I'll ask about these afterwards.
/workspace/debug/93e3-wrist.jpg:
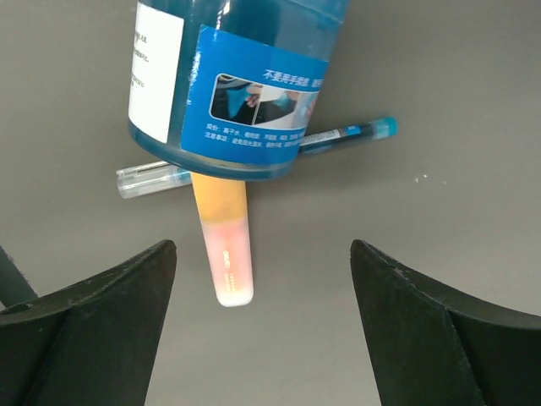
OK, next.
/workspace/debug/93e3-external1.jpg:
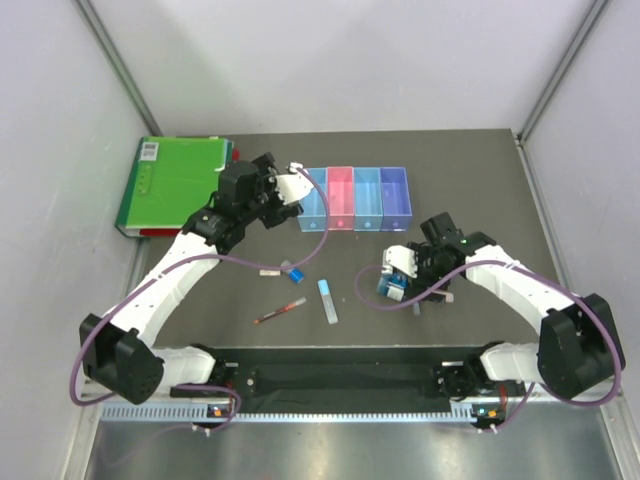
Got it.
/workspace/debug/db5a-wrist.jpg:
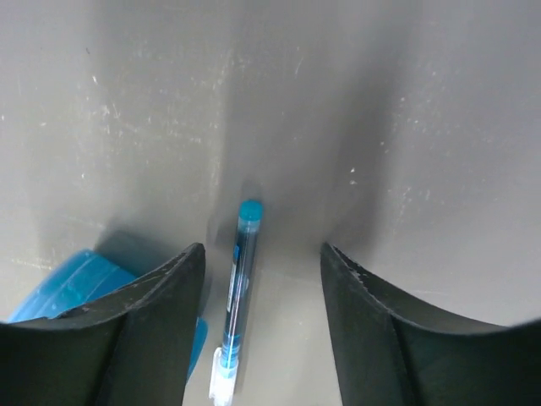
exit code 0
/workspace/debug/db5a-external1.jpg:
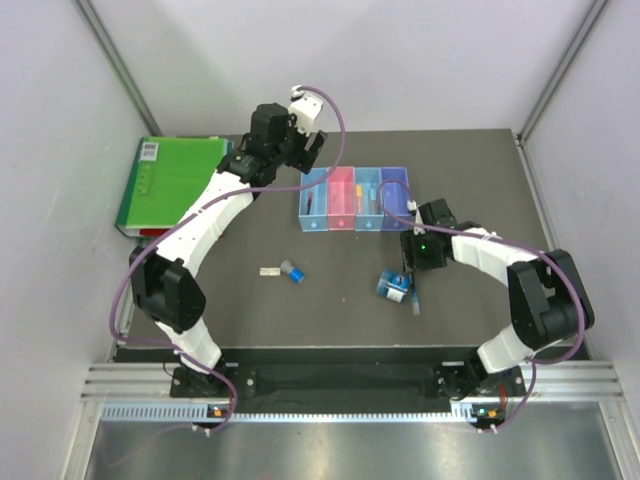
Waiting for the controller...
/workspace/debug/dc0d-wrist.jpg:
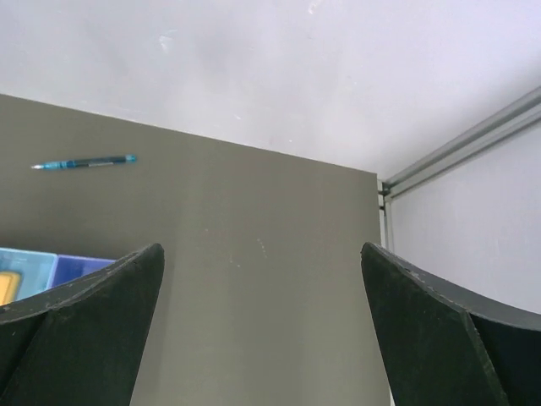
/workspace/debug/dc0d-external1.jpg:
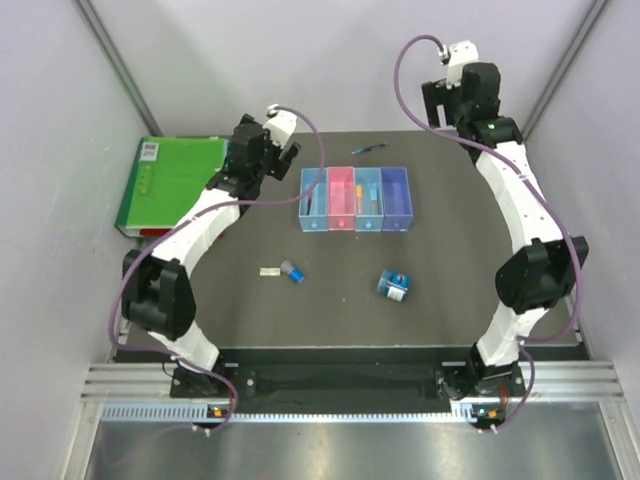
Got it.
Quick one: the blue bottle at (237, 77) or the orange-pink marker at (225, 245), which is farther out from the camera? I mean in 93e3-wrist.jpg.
the orange-pink marker
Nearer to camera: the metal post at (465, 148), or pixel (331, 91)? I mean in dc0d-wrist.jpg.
pixel (331, 91)
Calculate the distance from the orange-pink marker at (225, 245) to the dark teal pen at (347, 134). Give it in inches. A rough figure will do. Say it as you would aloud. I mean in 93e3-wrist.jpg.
three inches
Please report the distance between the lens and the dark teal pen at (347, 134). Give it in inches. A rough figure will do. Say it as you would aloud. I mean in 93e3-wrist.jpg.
six inches
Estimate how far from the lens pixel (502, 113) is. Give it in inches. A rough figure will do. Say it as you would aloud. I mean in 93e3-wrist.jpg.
seven inches
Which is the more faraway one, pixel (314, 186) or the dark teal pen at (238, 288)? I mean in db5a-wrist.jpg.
the dark teal pen at (238, 288)
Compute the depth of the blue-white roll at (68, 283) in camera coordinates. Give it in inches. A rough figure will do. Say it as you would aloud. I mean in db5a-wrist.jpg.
five inches
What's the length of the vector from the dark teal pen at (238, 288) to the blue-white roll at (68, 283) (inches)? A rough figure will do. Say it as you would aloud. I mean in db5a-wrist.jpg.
three inches
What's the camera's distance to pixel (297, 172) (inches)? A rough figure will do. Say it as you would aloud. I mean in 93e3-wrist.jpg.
seven inches
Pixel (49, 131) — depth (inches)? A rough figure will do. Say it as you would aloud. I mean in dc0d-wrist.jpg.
eighteen inches
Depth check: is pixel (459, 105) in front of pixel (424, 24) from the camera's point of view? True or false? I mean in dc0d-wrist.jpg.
false
